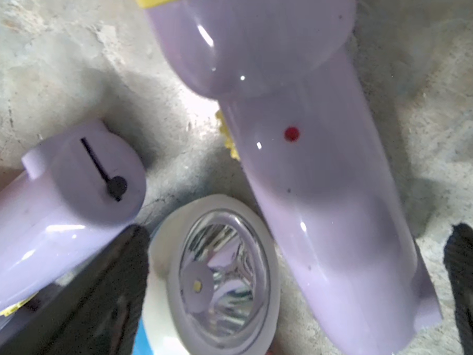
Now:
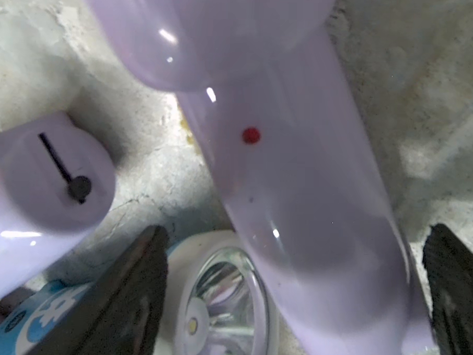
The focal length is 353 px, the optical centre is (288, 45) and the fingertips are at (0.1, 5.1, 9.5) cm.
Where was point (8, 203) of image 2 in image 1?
[58, 199]
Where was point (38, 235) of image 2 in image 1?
[82, 228]
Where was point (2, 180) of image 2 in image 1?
[53, 179]
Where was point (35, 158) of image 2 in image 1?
[79, 160]
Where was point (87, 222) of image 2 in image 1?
[123, 217]
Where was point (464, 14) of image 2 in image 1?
[458, 33]
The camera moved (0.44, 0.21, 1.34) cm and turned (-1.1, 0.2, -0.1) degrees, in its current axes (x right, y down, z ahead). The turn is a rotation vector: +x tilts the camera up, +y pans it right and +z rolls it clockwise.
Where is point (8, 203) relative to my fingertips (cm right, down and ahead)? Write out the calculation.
Match in image 1: (58, 199)
Lens distortion: small
Without the rotation = (58, 199) rotated by (1.1, -0.2, 0.1) degrees = (58, 191)
Parallax in x = 58 - 8 = 50 px
Pixels from centre = 58 - 288 = -230 px
Depth = (focal length × move right - pixels from centre × move ahead) / parallax = (353 × 0.44 - (-230) × 1.34) / 50 = (155.32 - (-308.2)) / 50 = 463.52 / 50 = 9.3 cm
Right of the camera ≈ -7.4 cm
Down from the camera ≈ 3.9 cm
From the fingertips = (right, down, depth) - fingertips = (-7.4, 3.9, 9.3) - (0.1, 5.1, 9.5) = (-7.5, -1.2, -0.2) cm
Would the fingertips close on that exact spot? no
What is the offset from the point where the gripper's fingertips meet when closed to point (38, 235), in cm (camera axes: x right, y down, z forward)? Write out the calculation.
Match in image 1: (82, 228)
Lens distortion: small
Without the rotation = (82, 228) rotated by (1.1, -0.2, 0.1) degrees = (82, 219)
Parallax in x = 82 - 38 = 44 px
Pixels from centre = 82 - 288 = -206 px
Depth = (focal length × move right - pixels from centre × move ahead) / parallax = (353 × 0.44 - (-206) × 1.34) / 44 = (155.32 - (-276.04)) / 44 = 431.36 / 44 = 9.8 cm
Right of the camera ≈ -7.0 cm
Down from the camera ≈ 4.9 cm
From the fingertips = (right, down, depth) - fingertips = (-7.0, 4.9, 9.8) - (0.1, 5.1, 9.5) = (-7.1, -0.2, 0.3) cm
Would the fingertips close on that exact spot? no
